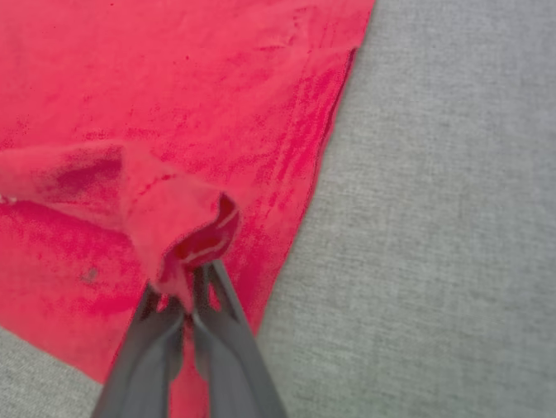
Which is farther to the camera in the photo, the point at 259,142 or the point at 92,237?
the point at 259,142

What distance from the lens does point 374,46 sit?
0.20 m

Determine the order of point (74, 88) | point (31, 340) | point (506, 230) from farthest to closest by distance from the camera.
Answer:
point (74, 88) > point (506, 230) > point (31, 340)

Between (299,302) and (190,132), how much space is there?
0.09 meters

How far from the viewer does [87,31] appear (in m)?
0.21

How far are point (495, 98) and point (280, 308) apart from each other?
127 millimetres

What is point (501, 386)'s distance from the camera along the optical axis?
13.8 cm

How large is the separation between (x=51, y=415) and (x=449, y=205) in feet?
0.54

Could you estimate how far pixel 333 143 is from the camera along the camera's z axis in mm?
177

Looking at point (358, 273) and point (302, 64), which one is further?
point (302, 64)

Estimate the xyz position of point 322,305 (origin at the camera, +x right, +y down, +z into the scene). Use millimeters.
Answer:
(15, 33, 146)

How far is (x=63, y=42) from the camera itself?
0.21 m

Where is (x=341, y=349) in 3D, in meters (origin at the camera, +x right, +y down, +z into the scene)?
(0.021, 0.047, 0.140)

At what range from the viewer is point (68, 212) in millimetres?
147

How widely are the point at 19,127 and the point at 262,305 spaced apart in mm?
145

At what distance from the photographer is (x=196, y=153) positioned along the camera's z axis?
171mm

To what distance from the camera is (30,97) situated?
18.7 centimetres

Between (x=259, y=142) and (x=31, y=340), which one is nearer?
(x=31, y=340)

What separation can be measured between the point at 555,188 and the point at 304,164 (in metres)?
0.09

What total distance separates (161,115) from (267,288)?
9.4 cm

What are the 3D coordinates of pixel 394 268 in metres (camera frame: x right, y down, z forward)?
(0.040, 0.021, 0.153)

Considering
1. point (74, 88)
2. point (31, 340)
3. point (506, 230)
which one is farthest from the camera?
point (74, 88)

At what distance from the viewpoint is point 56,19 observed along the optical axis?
0.22 m
